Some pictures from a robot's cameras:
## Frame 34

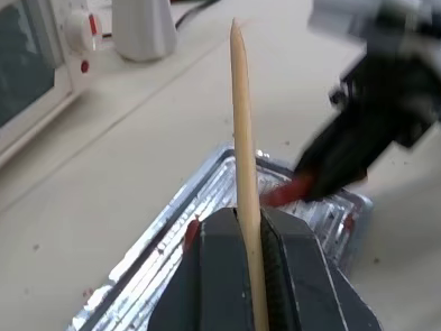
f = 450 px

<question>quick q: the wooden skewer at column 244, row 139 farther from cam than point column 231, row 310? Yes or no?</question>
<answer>yes</answer>
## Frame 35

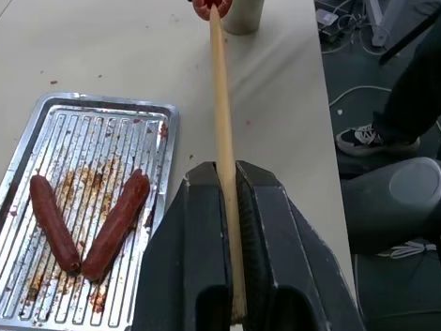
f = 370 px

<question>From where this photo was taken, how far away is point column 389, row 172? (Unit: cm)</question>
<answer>46.1cm</answer>
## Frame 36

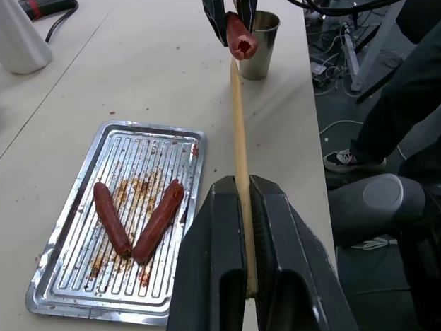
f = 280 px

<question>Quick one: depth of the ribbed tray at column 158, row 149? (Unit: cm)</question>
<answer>34.1cm</answer>
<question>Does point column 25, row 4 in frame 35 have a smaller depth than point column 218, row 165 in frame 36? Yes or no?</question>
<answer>no</answer>
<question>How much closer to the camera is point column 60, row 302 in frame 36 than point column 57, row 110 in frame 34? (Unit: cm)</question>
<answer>17.4cm</answer>
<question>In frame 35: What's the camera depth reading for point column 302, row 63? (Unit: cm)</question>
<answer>39.8cm</answer>
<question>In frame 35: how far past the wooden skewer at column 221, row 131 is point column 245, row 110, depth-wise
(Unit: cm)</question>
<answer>25.3cm</answer>
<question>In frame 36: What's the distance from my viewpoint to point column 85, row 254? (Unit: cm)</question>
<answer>26.0cm</answer>
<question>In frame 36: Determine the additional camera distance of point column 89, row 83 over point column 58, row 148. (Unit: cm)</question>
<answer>8.5cm</answer>
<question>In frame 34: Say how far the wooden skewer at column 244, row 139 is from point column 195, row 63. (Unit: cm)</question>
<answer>45.0cm</answer>
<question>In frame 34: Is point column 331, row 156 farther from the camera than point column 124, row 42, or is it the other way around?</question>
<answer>point column 124, row 42</answer>
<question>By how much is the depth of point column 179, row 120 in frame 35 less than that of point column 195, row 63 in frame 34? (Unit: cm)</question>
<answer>20.0cm</answer>
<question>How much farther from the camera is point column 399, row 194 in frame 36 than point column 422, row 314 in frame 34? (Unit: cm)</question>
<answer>12.7cm</answer>
